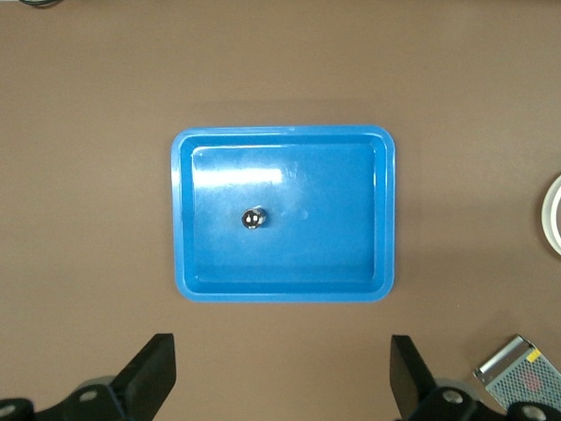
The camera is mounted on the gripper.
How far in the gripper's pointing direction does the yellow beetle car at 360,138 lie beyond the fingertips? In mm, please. Yellow beetle car not visible
Where in the image do you see the tray, and how far from the camera (in mm)? 284,135, 547 mm
